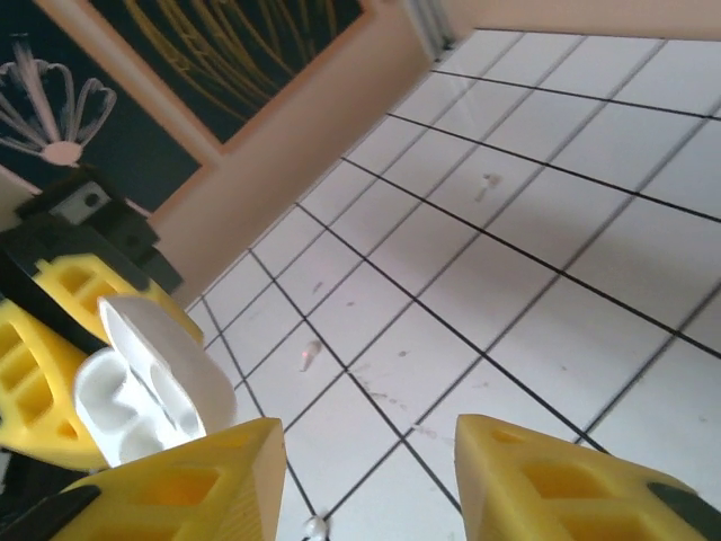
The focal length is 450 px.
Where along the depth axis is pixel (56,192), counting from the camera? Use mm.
about 176 mm
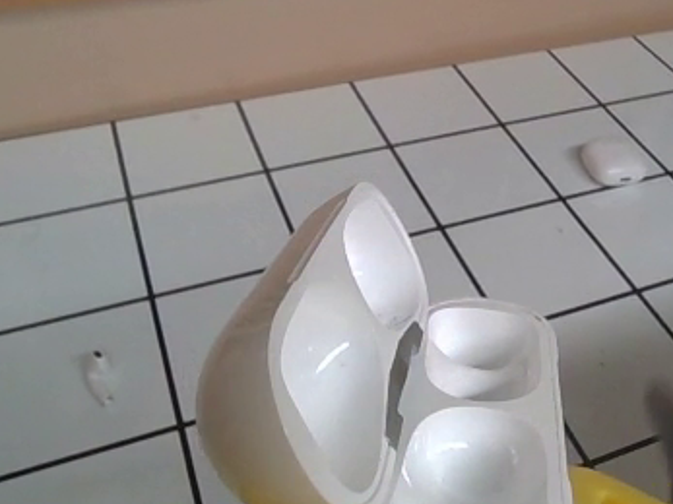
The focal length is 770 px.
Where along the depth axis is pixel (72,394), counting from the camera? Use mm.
about 449 mm
